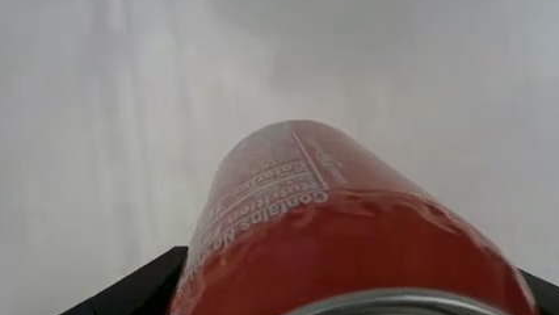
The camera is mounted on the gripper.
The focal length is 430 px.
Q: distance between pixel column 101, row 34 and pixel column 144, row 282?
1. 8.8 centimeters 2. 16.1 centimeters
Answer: 2.
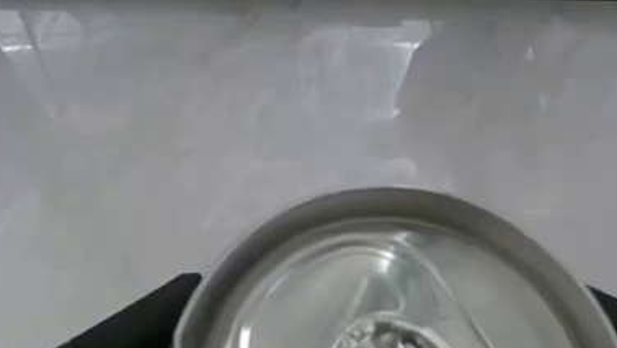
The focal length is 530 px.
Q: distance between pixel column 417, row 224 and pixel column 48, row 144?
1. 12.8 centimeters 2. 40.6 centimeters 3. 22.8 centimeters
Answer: 3.
